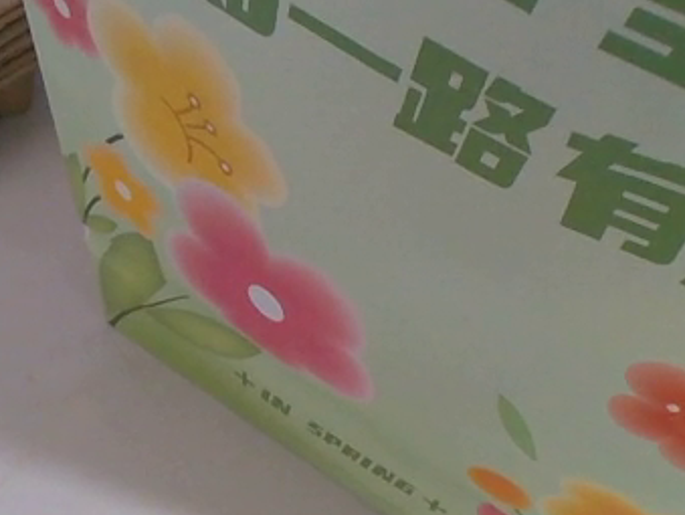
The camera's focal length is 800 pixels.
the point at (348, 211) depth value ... 6.0 inches
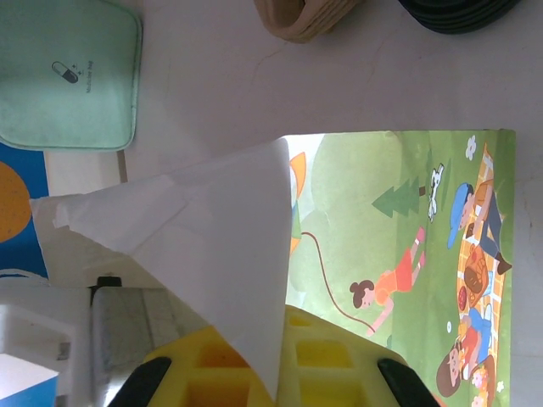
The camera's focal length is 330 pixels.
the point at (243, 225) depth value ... 2.9 inches
